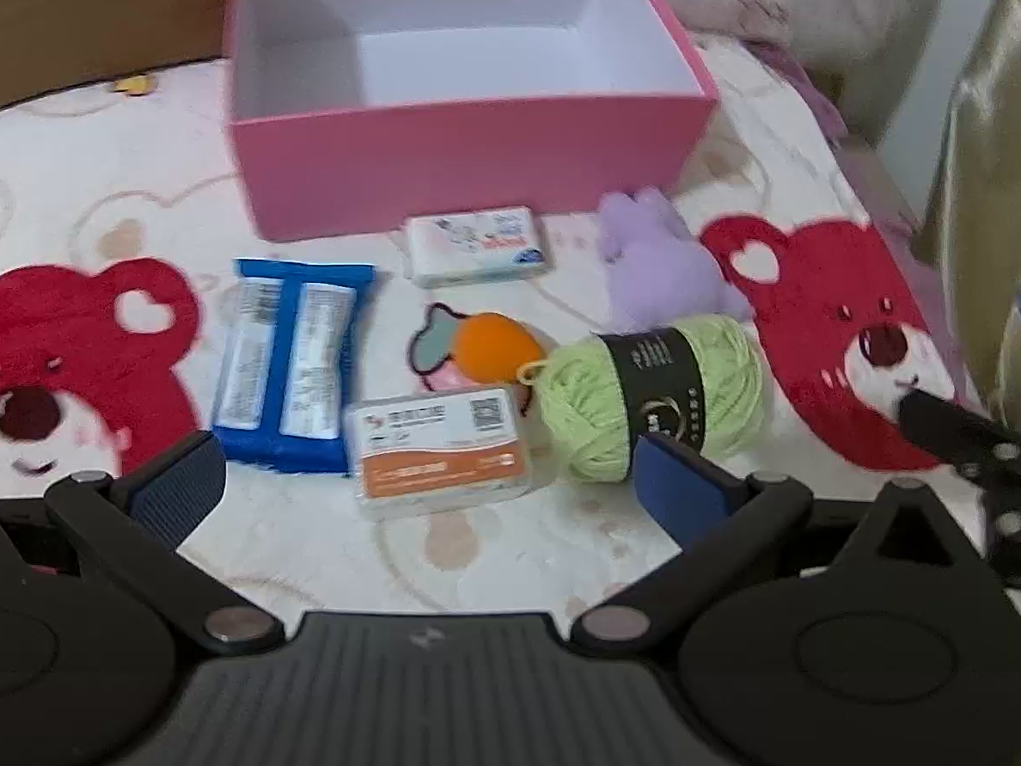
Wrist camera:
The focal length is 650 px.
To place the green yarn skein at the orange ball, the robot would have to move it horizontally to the left in the image.
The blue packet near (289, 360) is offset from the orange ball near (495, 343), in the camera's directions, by 11.5 cm to the left, 1.0 cm down and 0.4 cm back.
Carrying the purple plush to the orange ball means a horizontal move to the left in the frame.
